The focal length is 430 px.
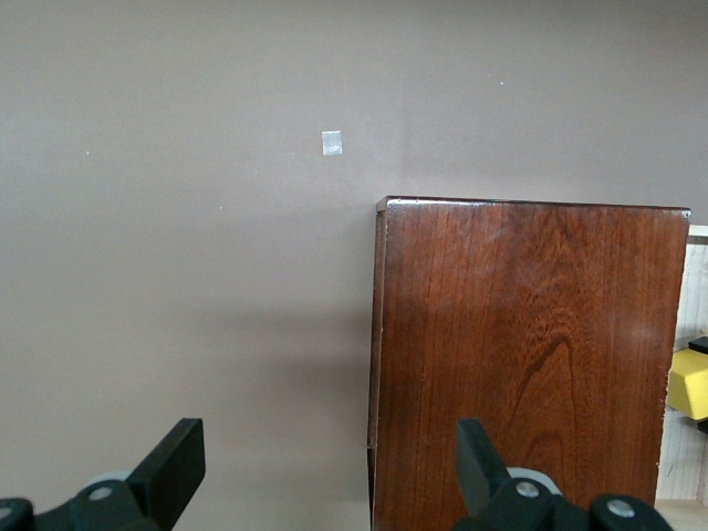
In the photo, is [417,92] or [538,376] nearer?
[538,376]

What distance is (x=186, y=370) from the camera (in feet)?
1.917

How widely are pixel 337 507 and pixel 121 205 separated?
0.513m

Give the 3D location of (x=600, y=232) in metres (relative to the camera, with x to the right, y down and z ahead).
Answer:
(0.204, -0.031, 0.358)

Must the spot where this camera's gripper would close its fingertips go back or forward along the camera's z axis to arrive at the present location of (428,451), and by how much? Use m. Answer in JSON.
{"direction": "forward", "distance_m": 0.213}

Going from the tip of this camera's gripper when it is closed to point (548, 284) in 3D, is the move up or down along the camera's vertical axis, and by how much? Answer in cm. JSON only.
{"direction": "up", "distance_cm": 5.0}

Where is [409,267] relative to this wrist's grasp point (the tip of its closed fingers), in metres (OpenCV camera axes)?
(0.054, -0.065, 0.194)

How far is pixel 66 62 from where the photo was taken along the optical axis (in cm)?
53.2

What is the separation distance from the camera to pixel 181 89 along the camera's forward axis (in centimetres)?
53.8

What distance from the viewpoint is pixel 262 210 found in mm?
559

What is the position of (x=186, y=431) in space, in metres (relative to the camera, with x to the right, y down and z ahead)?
(-0.056, 0.052, 0.138)

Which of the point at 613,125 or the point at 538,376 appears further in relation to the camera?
the point at 613,125

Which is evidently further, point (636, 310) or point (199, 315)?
point (199, 315)

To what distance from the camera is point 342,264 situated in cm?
56.9

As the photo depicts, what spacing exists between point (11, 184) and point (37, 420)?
324 mm

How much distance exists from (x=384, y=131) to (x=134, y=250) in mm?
363

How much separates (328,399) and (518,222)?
365 millimetres

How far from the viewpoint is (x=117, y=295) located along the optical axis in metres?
0.571

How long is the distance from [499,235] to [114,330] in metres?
0.510

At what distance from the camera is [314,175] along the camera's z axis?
554 mm

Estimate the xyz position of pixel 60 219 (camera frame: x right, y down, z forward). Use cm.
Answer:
(-39.0, -6.7, 55.7)

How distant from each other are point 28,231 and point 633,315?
0.703m

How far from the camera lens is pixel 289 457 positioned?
1.976 feet

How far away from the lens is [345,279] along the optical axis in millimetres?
571

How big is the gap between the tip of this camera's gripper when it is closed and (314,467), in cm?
49.3
